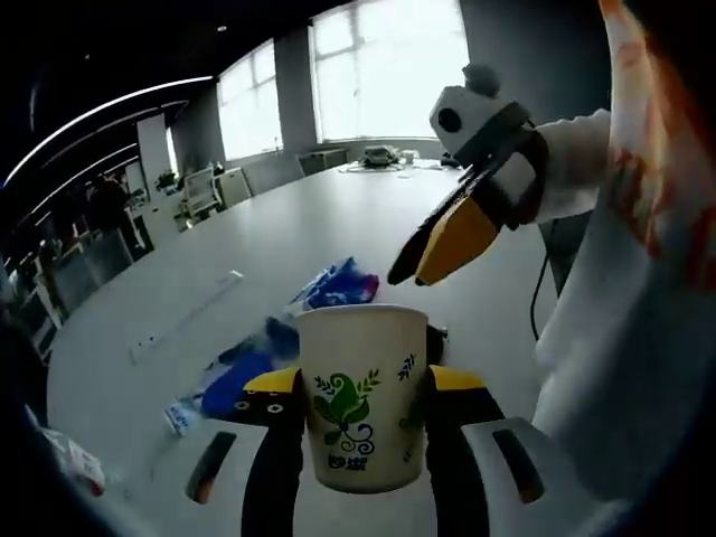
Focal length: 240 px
farther one between the long white table seen at (336, 242) and the point at (467, 356): long white table seen at (336, 242)
distance the point at (223, 145) to the long white table seen at (336, 242) (cm): 448.0
the point at (345, 67) z distance from camera (cm): 190.5
proximity winner the point at (195, 392) vs the point at (182, 276): point at (195, 392)
